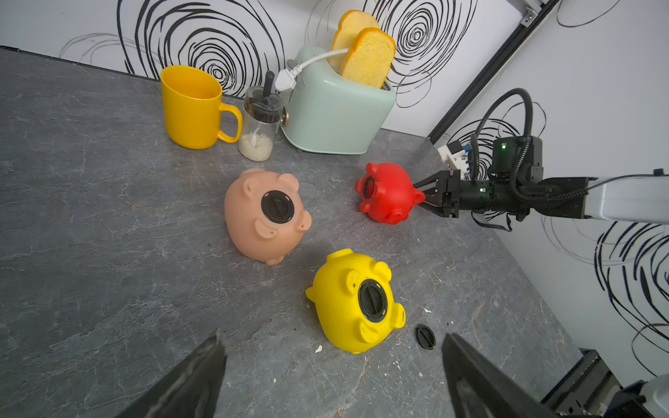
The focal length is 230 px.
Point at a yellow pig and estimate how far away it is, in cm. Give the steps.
Position in the image: (357, 301)
Opposite edges: (318, 317), (390, 282)
Size in pixels = √((390 − 318)² + (317 − 282)²) = 80 px
Real size ≈ 10.0 cm
Distance = focal length × real size ÷ size in pixels = 230 × 10.0 ÷ 80 = 28.8 cm
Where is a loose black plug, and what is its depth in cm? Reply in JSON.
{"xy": [425, 336], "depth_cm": 39.0}
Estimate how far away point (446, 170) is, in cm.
46.3
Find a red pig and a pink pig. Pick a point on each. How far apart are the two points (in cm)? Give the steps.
Red pig: pixel (387, 192), depth ≈ 44.0 cm
Pink pig: pixel (266, 215), depth ≈ 28.5 cm
Offset in the image plane ≈ 18.8 cm
Depth offset = 44.0 − 28.5 = 15.5 cm
Distance = √(offset in the image plane² + depth offset²) = √(18.8² + 15.5²) = 24.4 cm
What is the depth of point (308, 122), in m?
0.465
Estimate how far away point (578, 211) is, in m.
0.337
